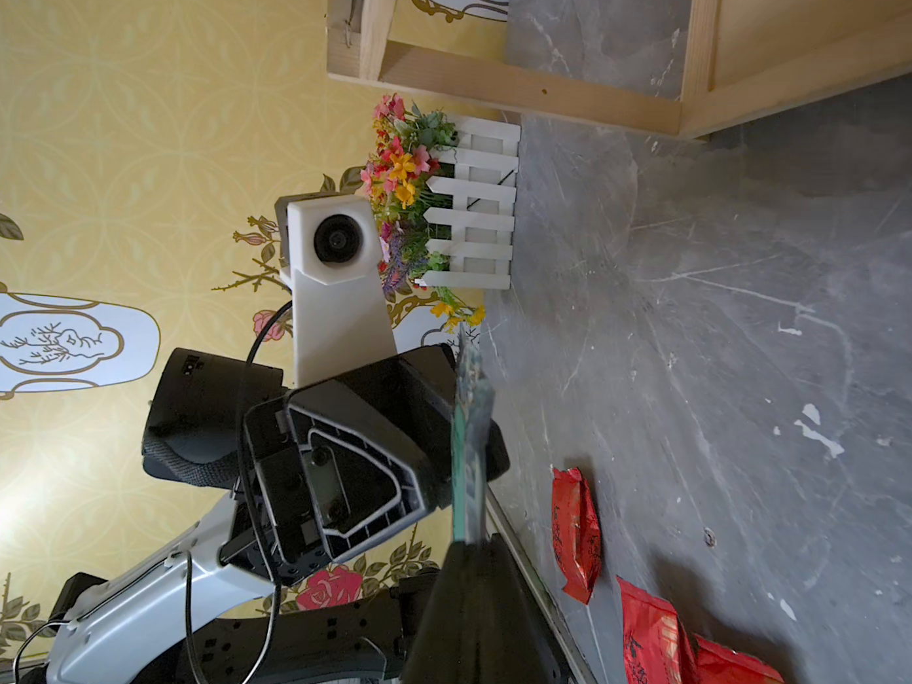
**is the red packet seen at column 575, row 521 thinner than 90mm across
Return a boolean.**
true

